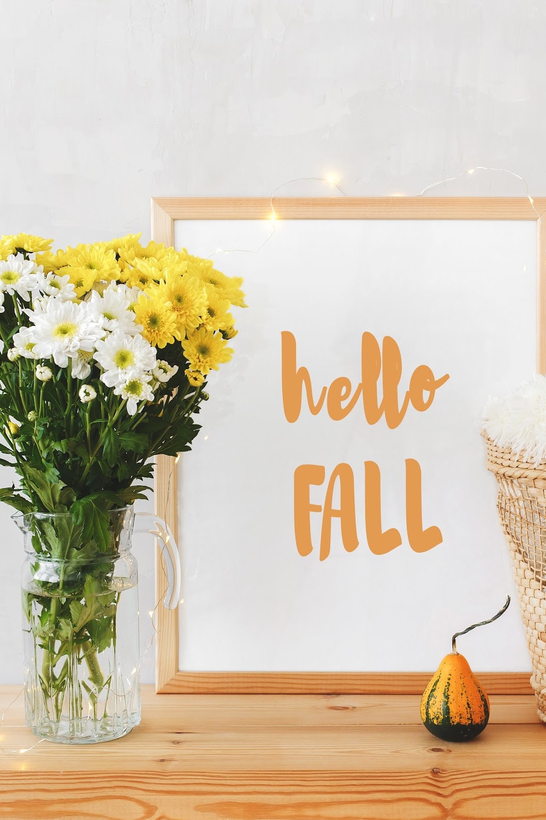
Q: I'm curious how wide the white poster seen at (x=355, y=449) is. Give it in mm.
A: 311
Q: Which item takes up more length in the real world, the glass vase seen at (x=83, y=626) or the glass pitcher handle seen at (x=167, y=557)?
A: glass vase
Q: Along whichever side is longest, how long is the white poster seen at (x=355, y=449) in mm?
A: 468
